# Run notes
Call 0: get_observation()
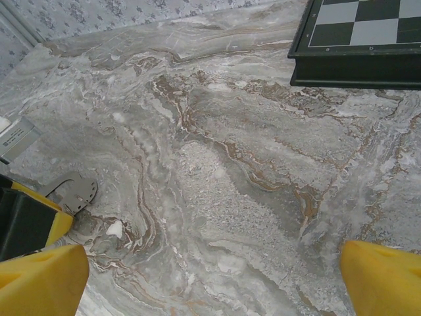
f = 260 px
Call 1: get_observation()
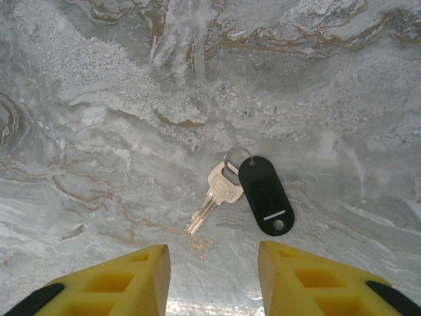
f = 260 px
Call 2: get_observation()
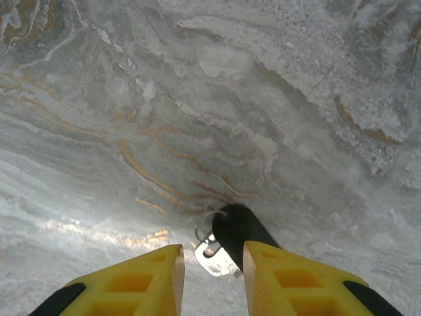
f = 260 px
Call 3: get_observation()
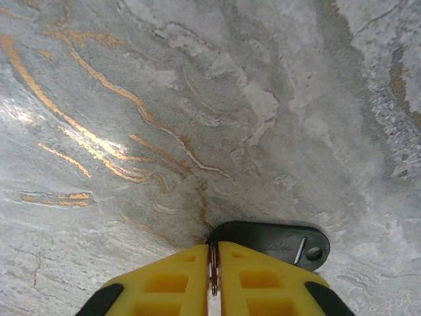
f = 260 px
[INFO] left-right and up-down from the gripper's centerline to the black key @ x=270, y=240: 2.1 cm to the right and 0.3 cm up
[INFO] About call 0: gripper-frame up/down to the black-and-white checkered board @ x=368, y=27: 8.2 cm up
